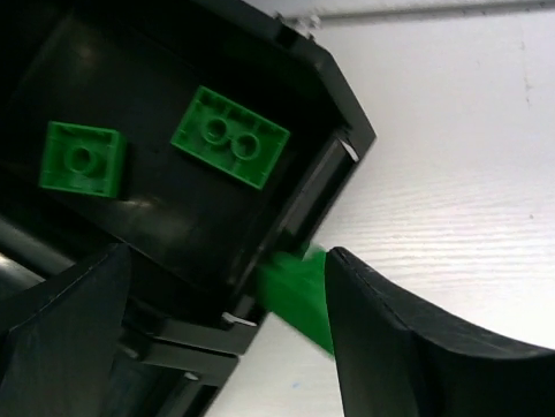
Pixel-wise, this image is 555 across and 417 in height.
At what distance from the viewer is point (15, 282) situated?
14.9 centimetres

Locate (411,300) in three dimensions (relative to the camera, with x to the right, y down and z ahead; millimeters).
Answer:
(29, 20, 100)

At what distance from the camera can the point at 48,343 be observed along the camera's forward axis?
0.278 ft

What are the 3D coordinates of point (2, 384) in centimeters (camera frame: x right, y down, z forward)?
(-4.4, 2.8, 6.8)

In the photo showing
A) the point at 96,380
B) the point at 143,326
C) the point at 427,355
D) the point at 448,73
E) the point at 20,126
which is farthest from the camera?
the point at 448,73

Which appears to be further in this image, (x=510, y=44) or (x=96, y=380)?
(x=510, y=44)

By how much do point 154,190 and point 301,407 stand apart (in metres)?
0.14

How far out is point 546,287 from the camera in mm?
251

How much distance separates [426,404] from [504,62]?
0.769 ft

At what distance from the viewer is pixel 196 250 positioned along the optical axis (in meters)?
0.23

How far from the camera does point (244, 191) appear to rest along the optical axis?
233mm

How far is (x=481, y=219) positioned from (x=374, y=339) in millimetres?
178

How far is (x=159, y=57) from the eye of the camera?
226 mm

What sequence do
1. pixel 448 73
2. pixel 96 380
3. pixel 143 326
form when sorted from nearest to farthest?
1. pixel 96 380
2. pixel 143 326
3. pixel 448 73

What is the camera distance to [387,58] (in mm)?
244

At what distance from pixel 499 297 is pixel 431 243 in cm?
4.7

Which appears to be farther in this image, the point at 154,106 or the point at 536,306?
the point at 536,306

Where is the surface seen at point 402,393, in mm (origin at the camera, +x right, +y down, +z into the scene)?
(21, 32, 80)

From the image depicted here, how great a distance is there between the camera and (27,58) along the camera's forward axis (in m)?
0.21

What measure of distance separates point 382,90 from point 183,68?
10.6 centimetres

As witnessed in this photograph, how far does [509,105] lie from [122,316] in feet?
0.74

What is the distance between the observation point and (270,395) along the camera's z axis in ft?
0.77
